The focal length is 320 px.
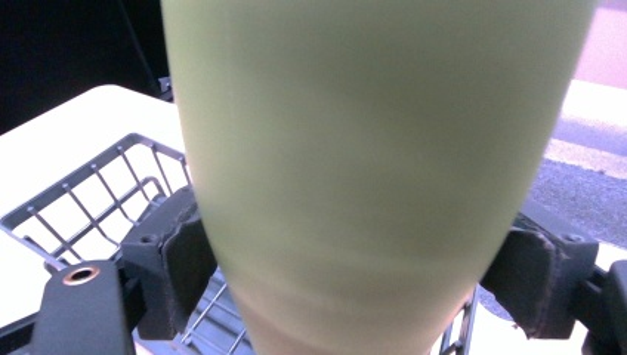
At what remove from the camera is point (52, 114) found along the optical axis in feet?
1.367

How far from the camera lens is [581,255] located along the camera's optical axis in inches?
2.53

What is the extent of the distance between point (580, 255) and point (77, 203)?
0.241 meters

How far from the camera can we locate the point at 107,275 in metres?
0.062

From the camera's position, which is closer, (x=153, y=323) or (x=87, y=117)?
(x=153, y=323)

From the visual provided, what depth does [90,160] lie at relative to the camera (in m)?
0.199

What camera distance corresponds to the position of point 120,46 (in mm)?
1057

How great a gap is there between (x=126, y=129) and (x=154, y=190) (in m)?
0.163

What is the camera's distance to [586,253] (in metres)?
0.064

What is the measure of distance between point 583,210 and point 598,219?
0.051 metres

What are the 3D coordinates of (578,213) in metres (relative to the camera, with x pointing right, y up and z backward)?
(1.006, -0.139, -1.206)

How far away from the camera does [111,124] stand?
40.0 centimetres

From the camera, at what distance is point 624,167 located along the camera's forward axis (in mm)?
1377

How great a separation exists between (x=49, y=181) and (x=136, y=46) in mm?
970

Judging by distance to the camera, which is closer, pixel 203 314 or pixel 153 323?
pixel 153 323

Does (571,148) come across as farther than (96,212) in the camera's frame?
Yes

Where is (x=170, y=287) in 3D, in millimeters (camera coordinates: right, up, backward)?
(-31, -24, -70)
